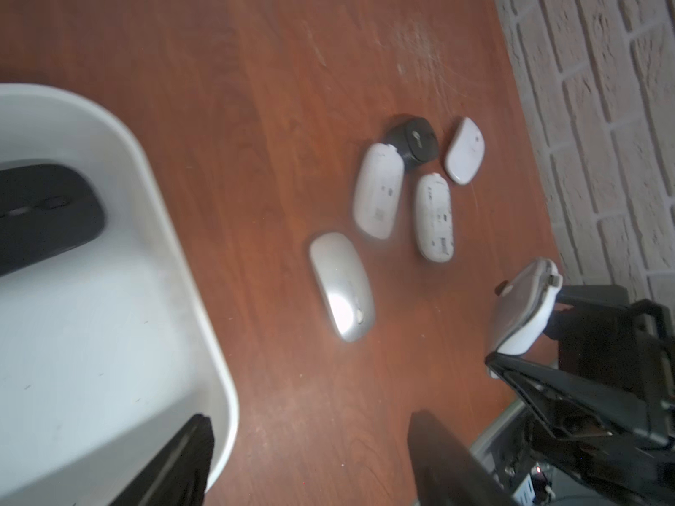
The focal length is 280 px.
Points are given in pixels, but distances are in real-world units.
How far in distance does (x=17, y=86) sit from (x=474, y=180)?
536 millimetres

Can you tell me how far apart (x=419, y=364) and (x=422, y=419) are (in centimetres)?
30.6

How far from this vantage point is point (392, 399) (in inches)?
13.35

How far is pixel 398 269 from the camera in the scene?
0.372 metres

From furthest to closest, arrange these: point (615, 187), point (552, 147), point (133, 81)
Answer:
point (552, 147) → point (615, 187) → point (133, 81)

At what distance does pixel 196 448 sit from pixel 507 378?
0.226 metres

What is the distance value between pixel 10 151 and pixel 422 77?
19.11 inches

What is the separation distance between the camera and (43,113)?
156 mm

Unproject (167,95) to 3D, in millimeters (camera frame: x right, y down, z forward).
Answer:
(-154, -132, 245)

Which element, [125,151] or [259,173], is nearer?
[125,151]

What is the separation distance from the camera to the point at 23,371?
163mm

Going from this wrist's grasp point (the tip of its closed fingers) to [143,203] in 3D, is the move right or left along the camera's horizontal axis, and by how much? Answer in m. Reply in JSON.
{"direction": "left", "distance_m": 0.123}

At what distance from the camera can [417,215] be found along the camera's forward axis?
15.31 inches

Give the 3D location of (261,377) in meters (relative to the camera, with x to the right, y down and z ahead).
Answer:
(-0.072, 0.109, 0.257)

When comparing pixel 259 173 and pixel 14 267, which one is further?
pixel 259 173

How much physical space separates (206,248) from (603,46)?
73.9cm

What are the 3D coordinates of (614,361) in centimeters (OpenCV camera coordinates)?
(19.0, 7.1, 21.2)

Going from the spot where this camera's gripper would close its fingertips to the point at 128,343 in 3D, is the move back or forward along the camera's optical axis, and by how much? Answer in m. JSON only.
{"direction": "forward", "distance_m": 0.104}

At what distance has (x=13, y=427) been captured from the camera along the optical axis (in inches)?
6.23

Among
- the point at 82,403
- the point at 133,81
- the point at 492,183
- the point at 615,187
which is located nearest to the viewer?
the point at 82,403

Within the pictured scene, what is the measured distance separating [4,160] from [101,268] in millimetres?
84

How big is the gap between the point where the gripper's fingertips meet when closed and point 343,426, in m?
0.237

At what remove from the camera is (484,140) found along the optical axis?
1.748 feet

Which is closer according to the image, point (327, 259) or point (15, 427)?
point (15, 427)

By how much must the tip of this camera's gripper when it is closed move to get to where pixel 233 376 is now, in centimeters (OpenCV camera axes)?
(-8.5, 5.0, 14.9)

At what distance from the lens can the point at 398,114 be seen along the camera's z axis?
413 millimetres

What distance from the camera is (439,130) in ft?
1.516
